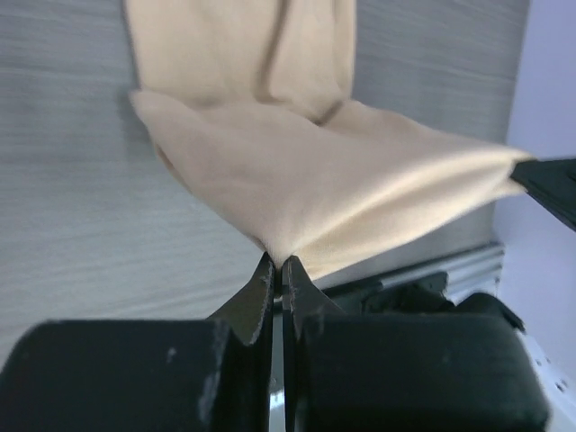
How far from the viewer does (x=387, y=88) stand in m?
0.435

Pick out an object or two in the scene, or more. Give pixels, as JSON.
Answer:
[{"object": "tan shirt", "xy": [297, 180]}]

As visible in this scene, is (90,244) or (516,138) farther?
(516,138)

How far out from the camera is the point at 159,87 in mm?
290

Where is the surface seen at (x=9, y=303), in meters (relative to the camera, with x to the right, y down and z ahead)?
(-0.211, 0.065, 0.264)

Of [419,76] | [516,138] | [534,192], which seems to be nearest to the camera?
[534,192]

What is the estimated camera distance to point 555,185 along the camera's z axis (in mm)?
258

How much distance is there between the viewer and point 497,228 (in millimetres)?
698

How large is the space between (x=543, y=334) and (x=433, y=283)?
31.3cm

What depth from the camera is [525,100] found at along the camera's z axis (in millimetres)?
651

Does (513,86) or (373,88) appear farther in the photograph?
(513,86)

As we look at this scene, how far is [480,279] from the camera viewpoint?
684mm

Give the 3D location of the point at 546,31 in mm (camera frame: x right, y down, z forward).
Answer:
(450, -325, 611)

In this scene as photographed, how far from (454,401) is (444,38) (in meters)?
0.549

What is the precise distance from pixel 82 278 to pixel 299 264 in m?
0.238

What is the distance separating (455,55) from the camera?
0.495m

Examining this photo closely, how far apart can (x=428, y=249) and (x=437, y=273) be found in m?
0.047

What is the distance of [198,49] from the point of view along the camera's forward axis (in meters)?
0.300
